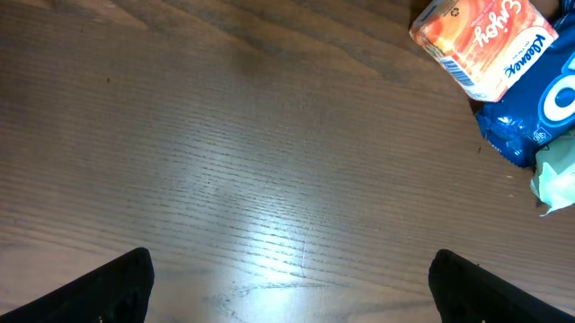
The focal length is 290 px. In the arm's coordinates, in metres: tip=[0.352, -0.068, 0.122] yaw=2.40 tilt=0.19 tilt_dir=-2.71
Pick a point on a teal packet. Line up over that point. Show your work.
Teal packet: at (553, 178)
Where the gripper would land: (275, 156)
Gap right in the image ≈ 0.192 m
Gap up in the image ≈ -0.006 m
Image right, in the arm's axes = (cos(yaw), sin(yaw)) = (cos(2.40), sin(2.40)) = (-0.737, 0.675)
Image up, in the arm's axes = (-sin(yaw), cos(yaw)) = (-0.675, -0.737)
Move = gap right * image right + gap up * image up = 0.192 * (-0.737, 0.675) + (-0.006) * (-0.675, -0.737) = (-0.137, 0.134) m
Target = tip + move = (0.352, -0.068) + (-0.137, 0.134) = (0.215, 0.066) m
Length of the move = sqrt((-0.137)^2 + 0.134^2) = 0.192 m
Lined up already (within 0.02 m)? 0.192 >= 0.02, so no
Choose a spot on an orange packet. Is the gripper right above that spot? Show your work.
Orange packet: at (486, 37)
Where the gripper would land: (275, 156)
Gap right in the image ≈ 0.128 m
Gap up in the image ≈ 0.085 m
Image right, in the arm's axes = (cos(yaw), sin(yaw)) = (cos(2.40), sin(2.40)) = (-0.737, 0.675)
Image up, in the arm's axes = (-sin(yaw), cos(yaw)) = (-0.675, -0.737)
Move = gap right * image right + gap up * image up = 0.128 * (-0.737, 0.675) + 0.085 * (-0.675, -0.737) = (-0.152, 0.024) m
Target = tip + move = (0.352, -0.068) + (-0.152, 0.024) = (0.200, -0.044) m
Length of the move = sqrt((-0.152)^2 + 0.024^2) = 0.154 m
Lined up (within 0.02 m)? 0.154 >= 0.02, so no
